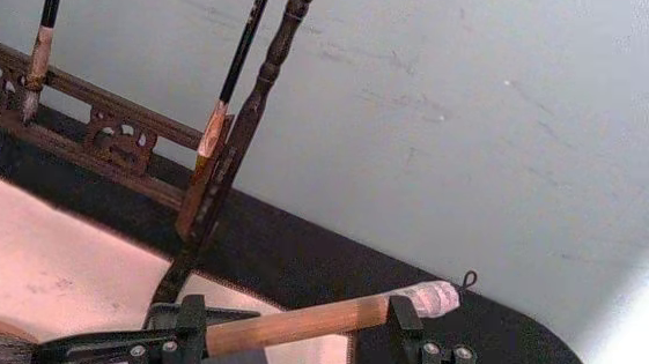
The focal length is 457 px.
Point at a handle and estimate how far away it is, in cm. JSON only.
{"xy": [297, 324], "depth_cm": 20.1}
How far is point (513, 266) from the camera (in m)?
0.475
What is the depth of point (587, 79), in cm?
39.9
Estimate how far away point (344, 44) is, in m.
0.423
